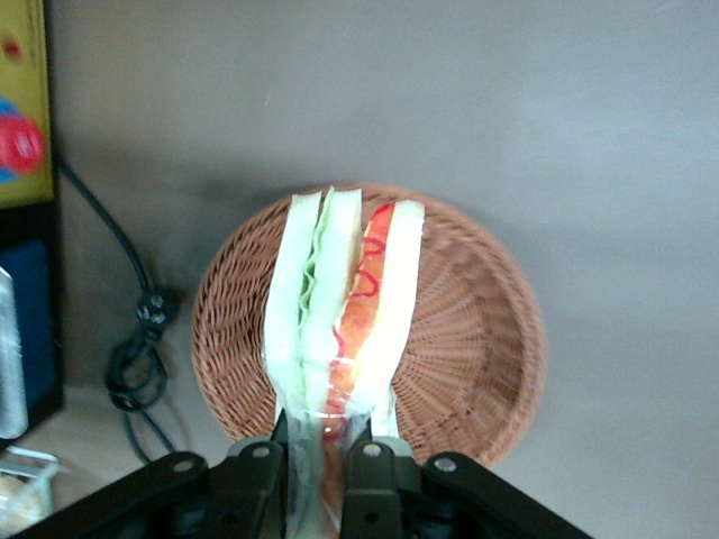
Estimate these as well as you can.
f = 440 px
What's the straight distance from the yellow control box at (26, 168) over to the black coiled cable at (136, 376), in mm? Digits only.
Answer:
219
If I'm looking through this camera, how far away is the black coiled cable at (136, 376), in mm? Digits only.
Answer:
450
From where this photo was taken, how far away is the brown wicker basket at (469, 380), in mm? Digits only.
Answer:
398
